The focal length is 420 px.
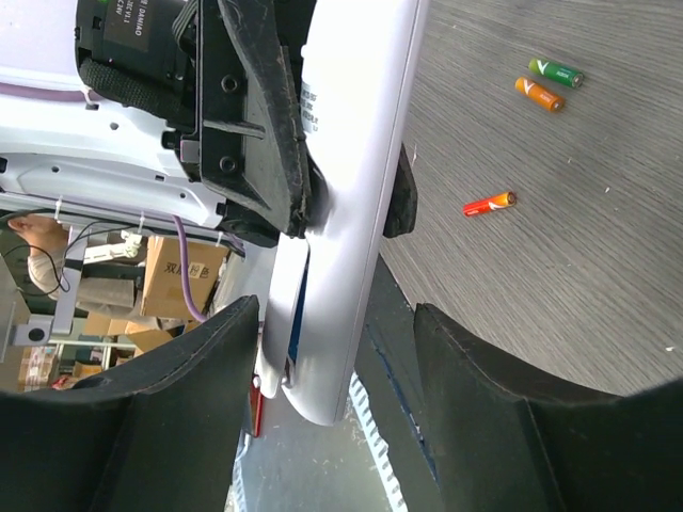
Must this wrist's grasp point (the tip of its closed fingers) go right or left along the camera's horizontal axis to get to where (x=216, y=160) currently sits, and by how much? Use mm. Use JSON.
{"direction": "left", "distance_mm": 47}

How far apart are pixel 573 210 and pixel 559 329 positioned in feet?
0.245

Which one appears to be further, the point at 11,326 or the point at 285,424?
the point at 11,326

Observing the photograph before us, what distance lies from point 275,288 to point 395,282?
0.280m

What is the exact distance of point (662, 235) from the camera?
21.7 centimetres

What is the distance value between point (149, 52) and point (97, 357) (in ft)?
13.509

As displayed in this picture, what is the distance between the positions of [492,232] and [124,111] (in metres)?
0.277

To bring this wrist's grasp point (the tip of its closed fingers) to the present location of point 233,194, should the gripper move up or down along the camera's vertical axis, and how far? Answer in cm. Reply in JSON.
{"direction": "up", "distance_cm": 3.9}

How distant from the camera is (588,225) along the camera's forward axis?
0.251 metres

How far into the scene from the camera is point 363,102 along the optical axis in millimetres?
99

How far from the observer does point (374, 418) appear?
39.6cm

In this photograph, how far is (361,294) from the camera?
0.121 meters

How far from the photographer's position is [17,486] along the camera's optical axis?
4.3cm

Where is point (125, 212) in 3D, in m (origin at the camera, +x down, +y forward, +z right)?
(-0.076, 0.737, -0.386)

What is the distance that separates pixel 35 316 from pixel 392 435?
2.235 ft

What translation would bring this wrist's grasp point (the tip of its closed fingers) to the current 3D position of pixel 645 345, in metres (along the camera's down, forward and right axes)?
(0.029, 0.066, 0.160)

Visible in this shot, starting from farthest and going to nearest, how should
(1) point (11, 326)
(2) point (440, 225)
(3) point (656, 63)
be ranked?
(1) point (11, 326) → (2) point (440, 225) → (3) point (656, 63)

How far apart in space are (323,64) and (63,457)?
3.77 inches

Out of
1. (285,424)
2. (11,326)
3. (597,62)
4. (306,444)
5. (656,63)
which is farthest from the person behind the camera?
(11,326)

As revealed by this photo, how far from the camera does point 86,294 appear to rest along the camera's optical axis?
1.321 metres

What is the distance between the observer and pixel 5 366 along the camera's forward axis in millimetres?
665

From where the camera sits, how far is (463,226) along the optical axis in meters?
0.340

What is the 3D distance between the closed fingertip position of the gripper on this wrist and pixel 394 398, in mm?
257

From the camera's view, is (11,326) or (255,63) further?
(11,326)

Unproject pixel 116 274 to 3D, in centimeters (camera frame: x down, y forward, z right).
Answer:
(5.9, 130.4, -71.0)

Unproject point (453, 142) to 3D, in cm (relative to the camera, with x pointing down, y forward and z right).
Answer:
(-10.0, 36.6, 9.7)

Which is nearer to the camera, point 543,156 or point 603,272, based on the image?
point 603,272
